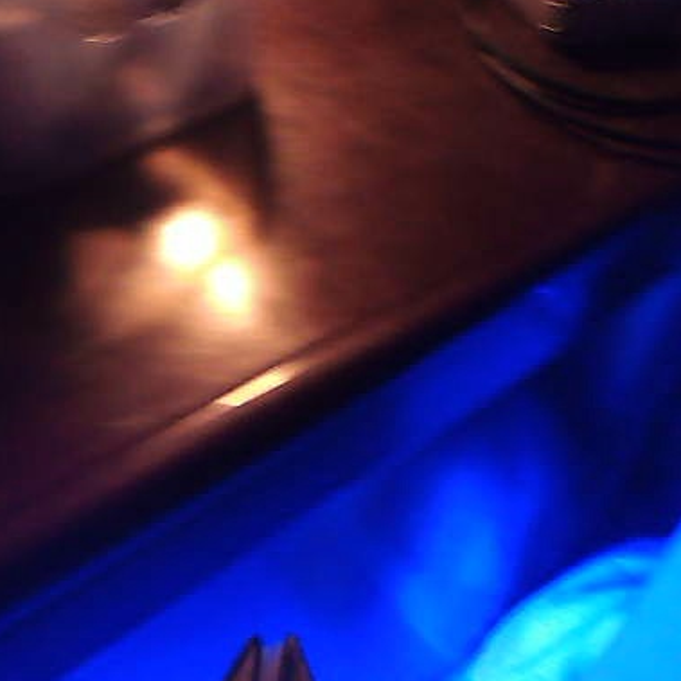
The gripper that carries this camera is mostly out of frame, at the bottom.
Distance from the jaw tips to the box seen at (x=88, y=13) along the approach axis?
Answer: 0.227 m
Checking alignment with the box seen at (x=88, y=13): does the arm go left or right?
Answer: left
Homework: in the wrist camera image, how far above or below the gripper axis is the box seen at (x=88, y=13)?
Answer: 0.029 m up
